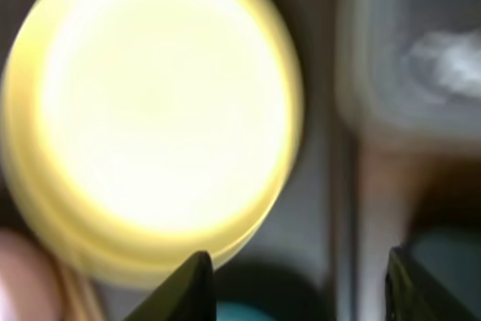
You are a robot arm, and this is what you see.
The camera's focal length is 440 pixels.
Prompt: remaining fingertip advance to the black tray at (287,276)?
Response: 4.7 in.

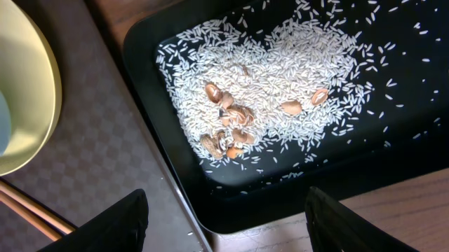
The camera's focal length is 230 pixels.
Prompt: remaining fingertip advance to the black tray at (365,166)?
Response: 4.0 in.

